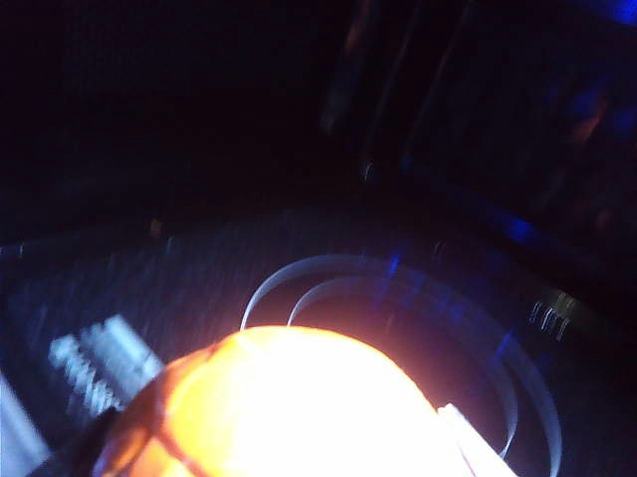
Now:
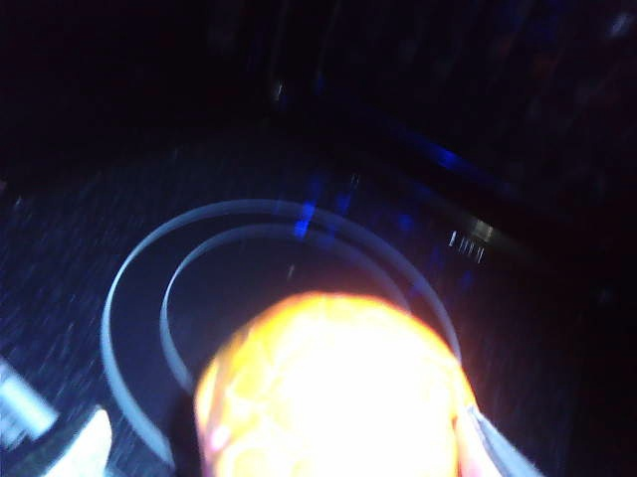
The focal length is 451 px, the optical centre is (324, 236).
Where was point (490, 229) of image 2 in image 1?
[570, 301]
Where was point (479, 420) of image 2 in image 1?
on the gripper
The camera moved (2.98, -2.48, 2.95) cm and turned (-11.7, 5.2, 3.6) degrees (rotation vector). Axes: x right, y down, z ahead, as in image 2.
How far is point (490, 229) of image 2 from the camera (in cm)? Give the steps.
Match in image 1: (570, 301)
Lens distortion: small
Corrected for the turn = (570, 301) rotated by (11.7, -5.2, -3.6) degrees = (519, 194)
Parallax in y = 194 − 229 = -35 px
Pixels from centre = 194 − 236 = -42 px
Depth = (focal length × move down − pixels from centre × move ahead) ÷ parallax = (451 × (-2.48) − (-42) × 2.95) ÷ (-35) = (-1118.48 − (-123.9)) ÷ (-35) = -994.58 ÷ (-35) = 28.4 cm
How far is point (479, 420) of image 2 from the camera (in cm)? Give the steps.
Match in image 1: it moves with the camera, so can't triangulate
Depth by eye ≈ 8.8 cm
